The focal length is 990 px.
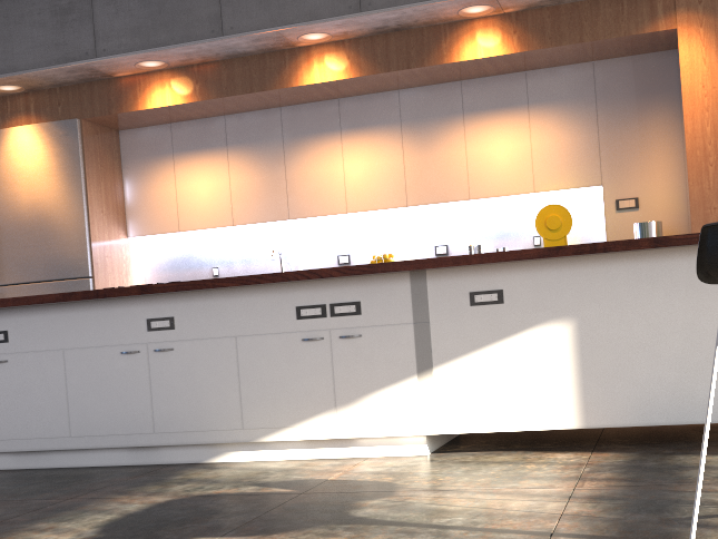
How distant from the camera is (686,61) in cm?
649

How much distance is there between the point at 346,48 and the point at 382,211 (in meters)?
1.28

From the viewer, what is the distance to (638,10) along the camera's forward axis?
660 cm

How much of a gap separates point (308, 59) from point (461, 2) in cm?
128

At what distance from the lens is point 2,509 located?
13.7ft

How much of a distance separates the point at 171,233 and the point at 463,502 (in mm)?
5192

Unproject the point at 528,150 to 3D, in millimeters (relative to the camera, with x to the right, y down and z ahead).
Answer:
(1247, -870, 7336)

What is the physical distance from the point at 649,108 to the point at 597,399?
3.23 meters

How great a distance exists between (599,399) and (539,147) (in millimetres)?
3152

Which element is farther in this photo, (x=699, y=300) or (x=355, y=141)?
(x=355, y=141)

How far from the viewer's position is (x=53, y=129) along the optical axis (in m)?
7.84

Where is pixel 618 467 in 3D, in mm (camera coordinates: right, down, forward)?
(1080, 821, 4045)

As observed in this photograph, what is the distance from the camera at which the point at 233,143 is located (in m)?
8.05

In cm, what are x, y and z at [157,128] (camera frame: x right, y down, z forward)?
(-166, -116, 825)

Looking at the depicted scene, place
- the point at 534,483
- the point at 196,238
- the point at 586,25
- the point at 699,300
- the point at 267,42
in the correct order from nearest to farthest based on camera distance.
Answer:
the point at 534,483 < the point at 699,300 < the point at 586,25 < the point at 267,42 < the point at 196,238

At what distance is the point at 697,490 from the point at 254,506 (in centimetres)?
213

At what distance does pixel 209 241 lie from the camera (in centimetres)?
835

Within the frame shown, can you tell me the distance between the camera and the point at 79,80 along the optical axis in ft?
25.5

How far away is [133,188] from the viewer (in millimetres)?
8310

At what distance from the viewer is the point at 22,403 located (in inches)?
216

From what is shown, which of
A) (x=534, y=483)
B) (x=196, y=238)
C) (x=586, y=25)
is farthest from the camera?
(x=196, y=238)

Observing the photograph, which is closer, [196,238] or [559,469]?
[559,469]

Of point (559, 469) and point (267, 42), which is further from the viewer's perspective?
point (267, 42)
